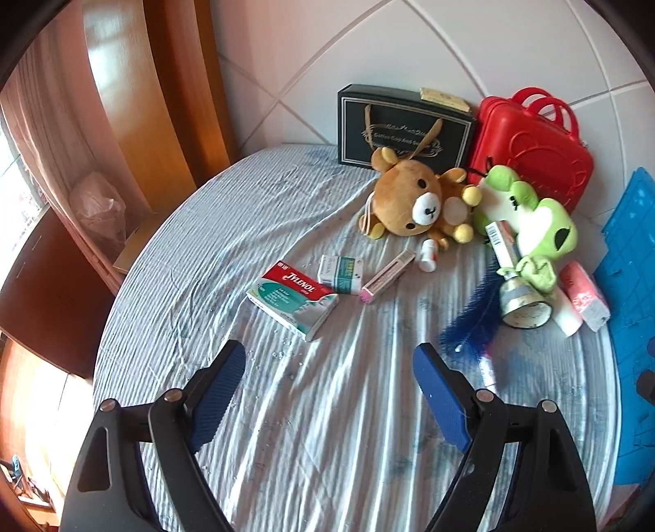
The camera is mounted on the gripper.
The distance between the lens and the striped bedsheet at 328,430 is 24.6cm.
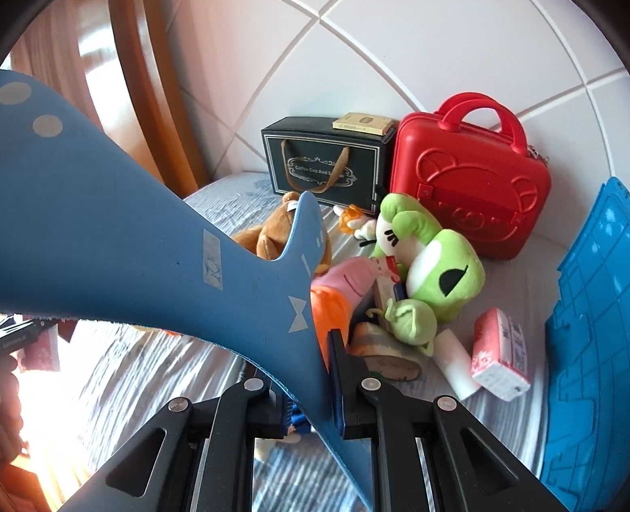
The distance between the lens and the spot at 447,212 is 38.7cm.
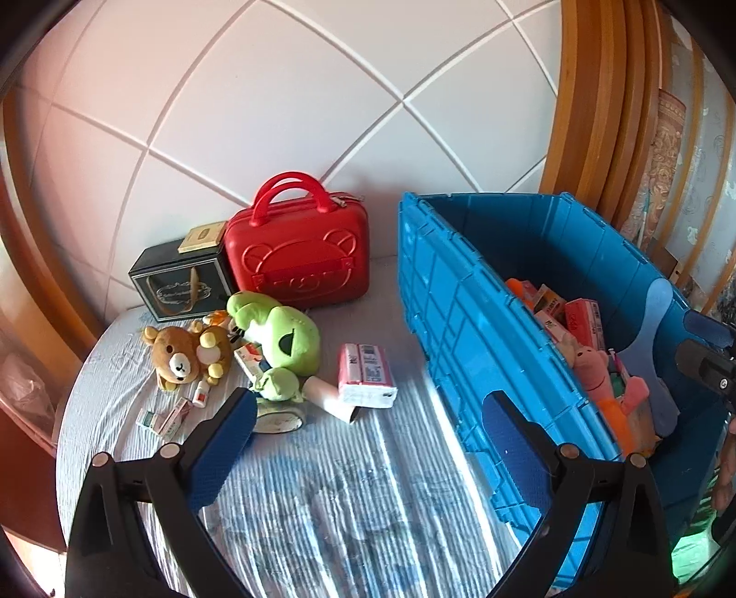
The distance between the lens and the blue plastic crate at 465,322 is 29.9cm.
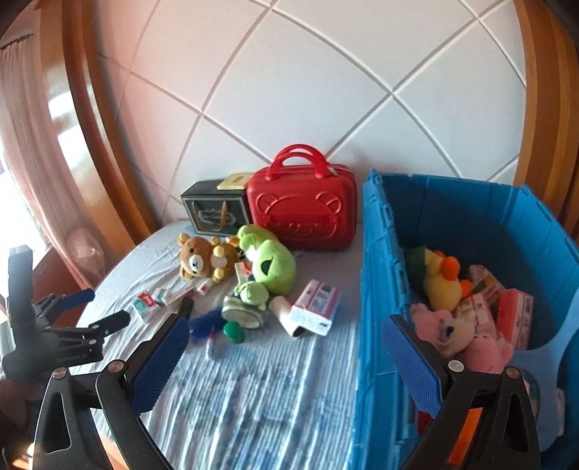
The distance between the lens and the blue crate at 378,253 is 27.0cm.
